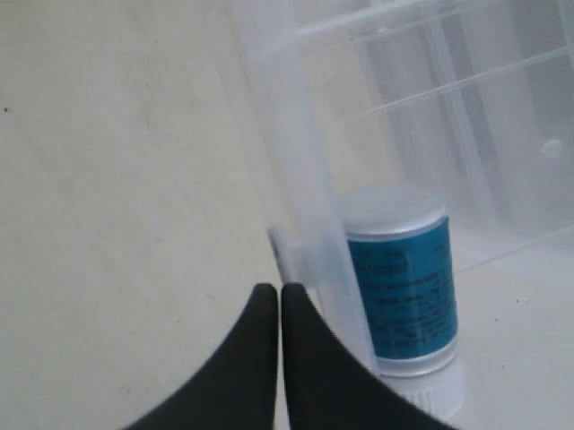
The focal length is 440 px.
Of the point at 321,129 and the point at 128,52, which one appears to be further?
the point at 321,129

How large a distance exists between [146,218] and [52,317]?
2.95 inches

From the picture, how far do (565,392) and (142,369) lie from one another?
1.255 ft

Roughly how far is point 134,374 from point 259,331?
21.7 centimetres

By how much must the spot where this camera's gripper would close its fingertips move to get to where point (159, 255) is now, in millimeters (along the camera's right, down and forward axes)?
(-77, 4, 152)

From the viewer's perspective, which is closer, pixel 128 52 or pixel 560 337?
pixel 128 52

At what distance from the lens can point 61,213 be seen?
0.251 metres

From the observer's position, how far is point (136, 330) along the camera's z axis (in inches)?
10.62

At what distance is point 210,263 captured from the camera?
11.19 inches

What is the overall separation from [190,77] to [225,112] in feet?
0.097

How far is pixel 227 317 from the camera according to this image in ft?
0.952

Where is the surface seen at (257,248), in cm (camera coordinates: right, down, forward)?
(-1.9, 3.5, 29.5)

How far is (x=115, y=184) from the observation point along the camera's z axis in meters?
0.261

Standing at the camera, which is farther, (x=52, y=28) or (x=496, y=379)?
(x=496, y=379)

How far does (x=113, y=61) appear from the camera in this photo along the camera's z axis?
0.257m

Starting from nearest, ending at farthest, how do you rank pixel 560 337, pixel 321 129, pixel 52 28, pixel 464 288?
pixel 52 28
pixel 321 129
pixel 464 288
pixel 560 337

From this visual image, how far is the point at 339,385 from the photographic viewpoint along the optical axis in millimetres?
71

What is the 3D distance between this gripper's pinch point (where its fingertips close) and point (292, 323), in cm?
2.6

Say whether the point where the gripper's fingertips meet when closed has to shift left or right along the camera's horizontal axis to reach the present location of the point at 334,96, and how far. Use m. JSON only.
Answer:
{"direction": "right", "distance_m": 0.035}

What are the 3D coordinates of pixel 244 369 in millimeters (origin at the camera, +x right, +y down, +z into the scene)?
(-7, 30, 76)

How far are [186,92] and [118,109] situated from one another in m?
0.041

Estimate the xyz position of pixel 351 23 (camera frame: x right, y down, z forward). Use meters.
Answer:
(0.045, -0.118, 0.303)

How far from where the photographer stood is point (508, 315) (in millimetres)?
381

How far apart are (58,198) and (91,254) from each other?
0.121 ft

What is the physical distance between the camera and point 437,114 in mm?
299

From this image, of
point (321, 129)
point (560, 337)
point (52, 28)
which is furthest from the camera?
point (560, 337)

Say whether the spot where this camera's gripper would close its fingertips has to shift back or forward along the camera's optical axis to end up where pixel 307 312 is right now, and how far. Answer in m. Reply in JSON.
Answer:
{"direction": "back", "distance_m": 0.022}
